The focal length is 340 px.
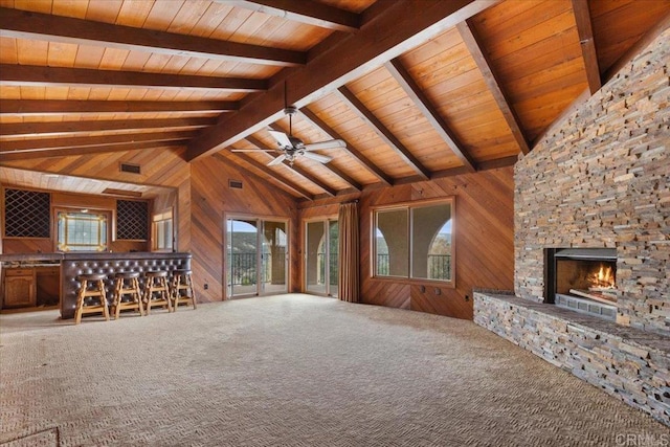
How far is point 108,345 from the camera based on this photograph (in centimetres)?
409

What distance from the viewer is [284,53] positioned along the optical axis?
13.0ft

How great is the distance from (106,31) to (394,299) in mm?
6005

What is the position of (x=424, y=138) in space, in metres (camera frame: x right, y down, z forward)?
(1.44, -1.36, 5.41)

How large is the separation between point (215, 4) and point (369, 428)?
11.7ft

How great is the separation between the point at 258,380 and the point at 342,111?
3.91 m

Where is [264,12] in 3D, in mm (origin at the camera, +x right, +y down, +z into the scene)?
(-590, -1766, 2811)

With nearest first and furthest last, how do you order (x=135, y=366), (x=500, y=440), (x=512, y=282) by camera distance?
(x=500, y=440)
(x=135, y=366)
(x=512, y=282)

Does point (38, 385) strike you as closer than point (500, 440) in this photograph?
No

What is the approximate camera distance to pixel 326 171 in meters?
7.33

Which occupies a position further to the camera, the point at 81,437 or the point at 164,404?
the point at 164,404

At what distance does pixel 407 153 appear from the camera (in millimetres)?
5770

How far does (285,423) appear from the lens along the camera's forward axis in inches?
91.0

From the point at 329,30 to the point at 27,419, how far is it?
4.28 meters

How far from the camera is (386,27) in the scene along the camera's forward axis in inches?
128

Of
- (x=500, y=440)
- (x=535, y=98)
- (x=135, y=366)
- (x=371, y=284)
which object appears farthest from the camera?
(x=371, y=284)

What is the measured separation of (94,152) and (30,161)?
3.10 feet

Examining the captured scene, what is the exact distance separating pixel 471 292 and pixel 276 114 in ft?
13.8

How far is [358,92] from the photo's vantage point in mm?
4676

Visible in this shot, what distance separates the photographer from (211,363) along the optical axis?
3.46 m

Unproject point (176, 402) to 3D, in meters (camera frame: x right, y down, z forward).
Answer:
(-1.23, 1.39, 2.61)

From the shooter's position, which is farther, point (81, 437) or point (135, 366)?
point (135, 366)

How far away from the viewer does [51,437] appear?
2131mm
